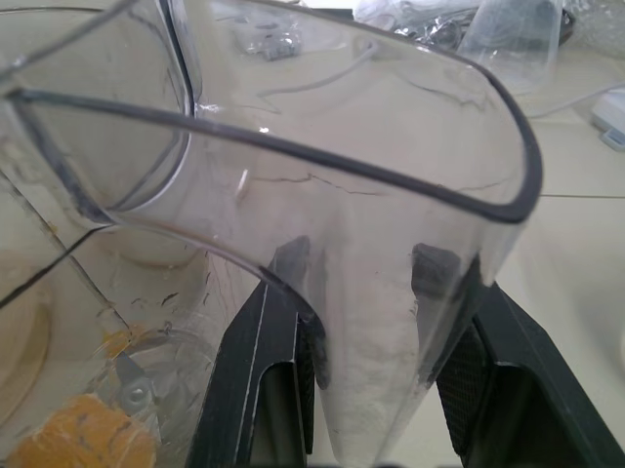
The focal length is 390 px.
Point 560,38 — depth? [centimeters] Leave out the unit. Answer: 45.9
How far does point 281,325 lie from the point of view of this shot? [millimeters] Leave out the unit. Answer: 67
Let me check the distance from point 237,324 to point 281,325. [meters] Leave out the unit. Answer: 0.008
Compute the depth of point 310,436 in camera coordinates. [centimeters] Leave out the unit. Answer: 7.2
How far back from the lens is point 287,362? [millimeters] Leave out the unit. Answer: 61
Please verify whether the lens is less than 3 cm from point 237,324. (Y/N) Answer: N
